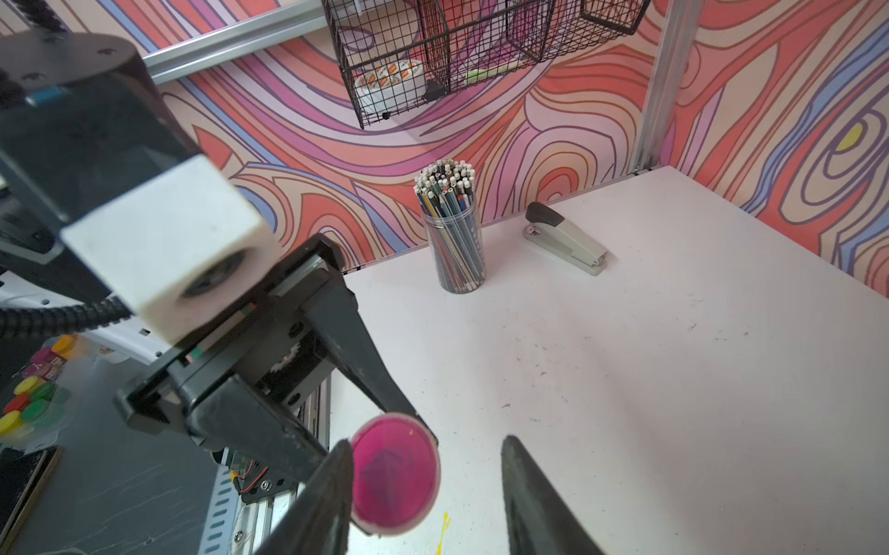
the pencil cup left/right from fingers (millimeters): right: 29
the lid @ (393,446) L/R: left
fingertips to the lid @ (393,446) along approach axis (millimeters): 7
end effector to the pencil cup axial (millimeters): 364
